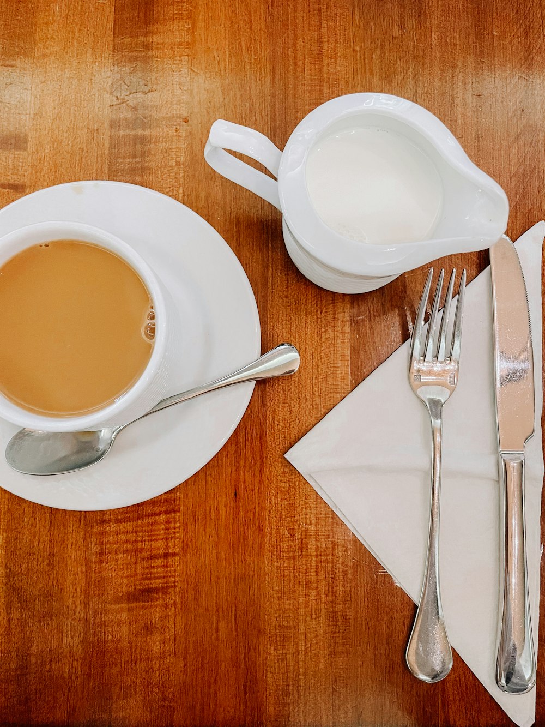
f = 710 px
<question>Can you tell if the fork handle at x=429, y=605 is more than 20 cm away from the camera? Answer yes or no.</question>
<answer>yes</answer>
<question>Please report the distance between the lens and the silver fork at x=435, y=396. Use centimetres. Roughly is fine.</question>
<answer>33 cm</answer>
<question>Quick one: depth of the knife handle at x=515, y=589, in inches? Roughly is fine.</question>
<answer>13 in</answer>
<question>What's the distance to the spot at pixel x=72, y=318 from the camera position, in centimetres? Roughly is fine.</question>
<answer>28 cm</answer>
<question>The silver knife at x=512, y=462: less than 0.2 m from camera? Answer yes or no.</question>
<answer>no</answer>
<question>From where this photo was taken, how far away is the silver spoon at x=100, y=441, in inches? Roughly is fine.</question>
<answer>12 in</answer>
